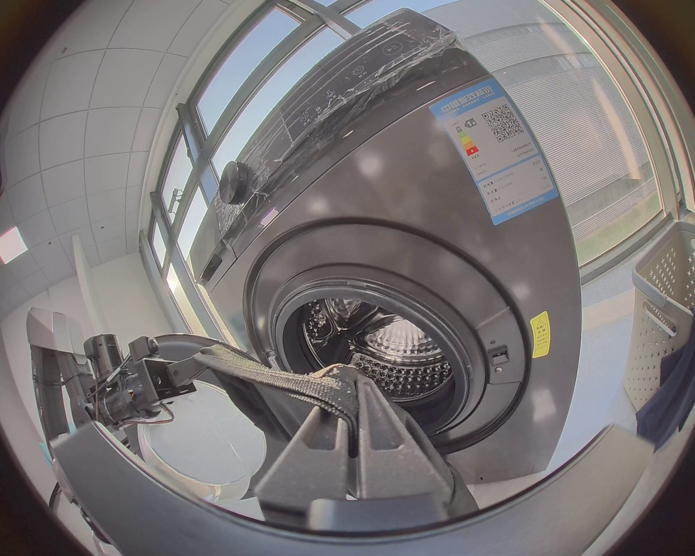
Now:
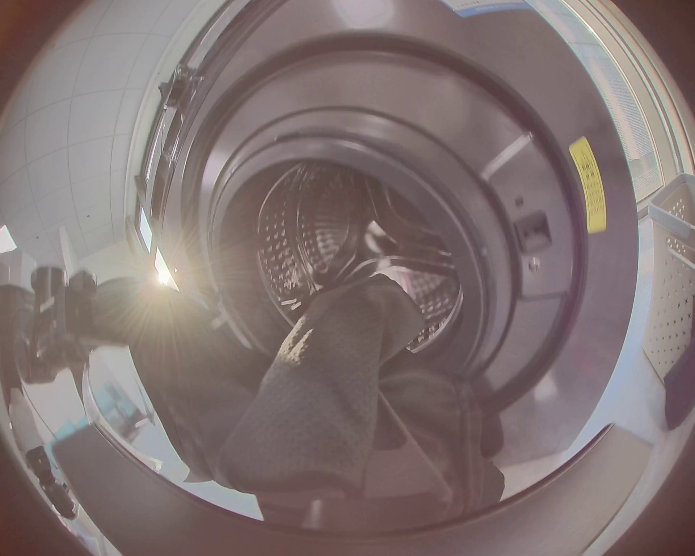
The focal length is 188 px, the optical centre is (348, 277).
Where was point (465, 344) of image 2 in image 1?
[456, 404]
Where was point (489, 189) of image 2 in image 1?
[476, 334]
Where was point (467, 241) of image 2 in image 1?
[459, 359]
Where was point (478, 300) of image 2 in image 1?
[463, 384]
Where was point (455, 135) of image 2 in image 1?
[463, 305]
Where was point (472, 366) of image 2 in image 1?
[460, 415]
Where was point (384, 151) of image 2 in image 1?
[419, 311]
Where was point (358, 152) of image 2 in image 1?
[403, 309]
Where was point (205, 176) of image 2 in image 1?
[269, 272]
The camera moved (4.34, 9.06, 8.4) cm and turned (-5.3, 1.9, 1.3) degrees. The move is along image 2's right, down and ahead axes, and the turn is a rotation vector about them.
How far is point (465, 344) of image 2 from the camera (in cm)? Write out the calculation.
Same point in image 1: (456, 404)
Lens distortion: too large to triangulate
Estimated depth ≈ 13.2 cm
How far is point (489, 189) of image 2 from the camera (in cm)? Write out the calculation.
Same point in image 1: (476, 334)
Lens distortion: too large to triangulate
Estimated depth ≈ 8.8 cm
